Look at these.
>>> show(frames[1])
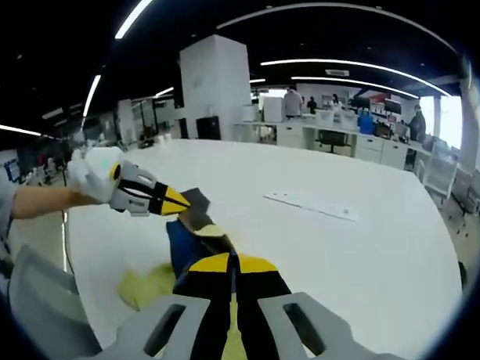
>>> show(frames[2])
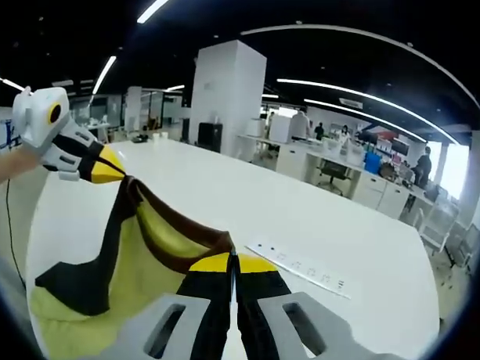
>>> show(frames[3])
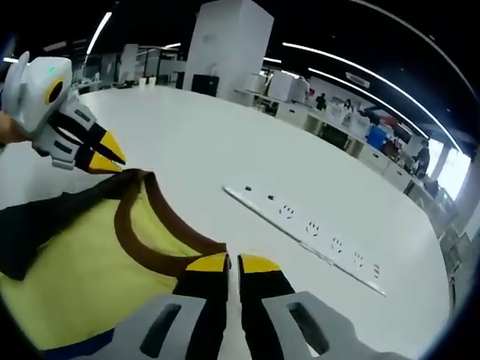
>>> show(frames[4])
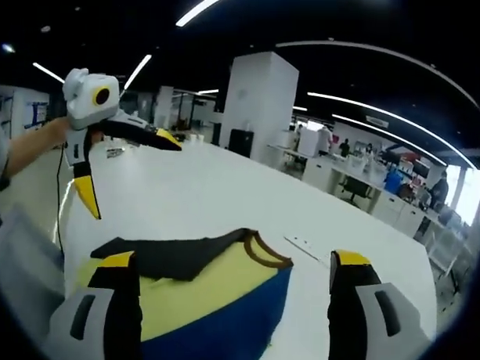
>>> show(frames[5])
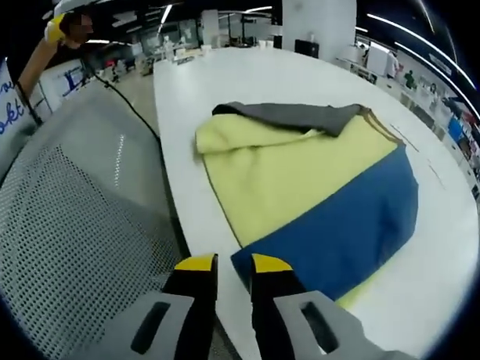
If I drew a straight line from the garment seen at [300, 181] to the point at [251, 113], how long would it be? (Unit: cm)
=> 14.2
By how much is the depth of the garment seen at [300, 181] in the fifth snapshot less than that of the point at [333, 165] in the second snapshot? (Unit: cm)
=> 254.8
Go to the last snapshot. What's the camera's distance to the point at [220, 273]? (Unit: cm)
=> 12.9
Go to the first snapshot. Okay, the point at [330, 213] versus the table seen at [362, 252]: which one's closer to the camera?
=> table seen at [362, 252]
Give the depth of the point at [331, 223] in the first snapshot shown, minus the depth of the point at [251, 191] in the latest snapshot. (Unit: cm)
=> 18.3
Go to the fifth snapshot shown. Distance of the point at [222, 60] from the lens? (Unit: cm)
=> 71.9
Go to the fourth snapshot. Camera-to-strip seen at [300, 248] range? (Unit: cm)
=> 42.2
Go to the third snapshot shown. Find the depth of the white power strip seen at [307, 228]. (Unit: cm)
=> 19.6
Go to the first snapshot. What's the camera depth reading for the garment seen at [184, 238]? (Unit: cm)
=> 34.8
